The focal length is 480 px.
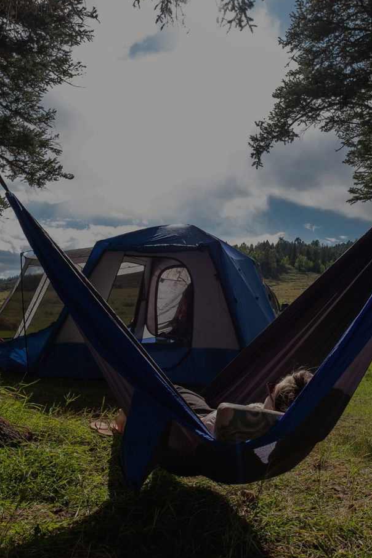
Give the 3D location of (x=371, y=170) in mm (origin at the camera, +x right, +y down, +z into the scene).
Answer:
(2722, -1584, 6770)

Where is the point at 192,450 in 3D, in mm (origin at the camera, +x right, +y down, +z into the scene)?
(30, 579, 1658)

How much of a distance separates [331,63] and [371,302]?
5.87 metres

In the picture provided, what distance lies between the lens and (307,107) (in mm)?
6370

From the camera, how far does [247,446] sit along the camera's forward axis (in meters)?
1.56

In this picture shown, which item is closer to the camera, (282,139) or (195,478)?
(195,478)

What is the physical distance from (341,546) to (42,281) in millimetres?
4104

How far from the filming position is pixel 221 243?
4745mm

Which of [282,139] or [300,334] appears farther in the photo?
[282,139]

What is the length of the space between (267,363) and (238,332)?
2114 mm

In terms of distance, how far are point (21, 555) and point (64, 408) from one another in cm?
214

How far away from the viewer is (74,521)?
1.77 meters

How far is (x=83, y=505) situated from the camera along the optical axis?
1889mm

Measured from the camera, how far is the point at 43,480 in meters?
2.06

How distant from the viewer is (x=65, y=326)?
4843 mm

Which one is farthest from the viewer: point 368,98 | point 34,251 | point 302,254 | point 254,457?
point 302,254

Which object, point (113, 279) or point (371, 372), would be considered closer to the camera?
point (113, 279)

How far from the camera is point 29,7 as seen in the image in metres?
3.55

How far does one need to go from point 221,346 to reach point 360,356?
3197 mm

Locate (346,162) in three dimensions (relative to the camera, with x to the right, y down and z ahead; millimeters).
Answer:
(2397, -1726, 6891)

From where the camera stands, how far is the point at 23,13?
5895mm

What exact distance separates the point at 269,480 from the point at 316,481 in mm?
217

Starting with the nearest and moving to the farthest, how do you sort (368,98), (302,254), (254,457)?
(254,457)
(368,98)
(302,254)
